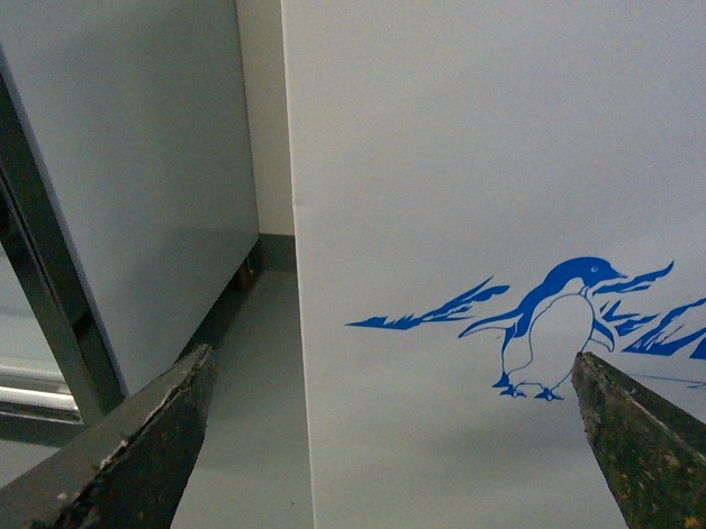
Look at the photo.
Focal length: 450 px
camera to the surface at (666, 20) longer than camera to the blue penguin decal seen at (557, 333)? Nope.
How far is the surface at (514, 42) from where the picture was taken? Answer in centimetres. 22.1 cm.
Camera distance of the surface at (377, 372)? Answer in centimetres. 35.1 cm.
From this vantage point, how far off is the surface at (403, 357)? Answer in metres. 0.340 m.
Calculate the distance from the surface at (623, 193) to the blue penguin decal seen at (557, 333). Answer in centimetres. 10.1 cm.
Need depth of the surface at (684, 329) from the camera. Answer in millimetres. 286 mm.
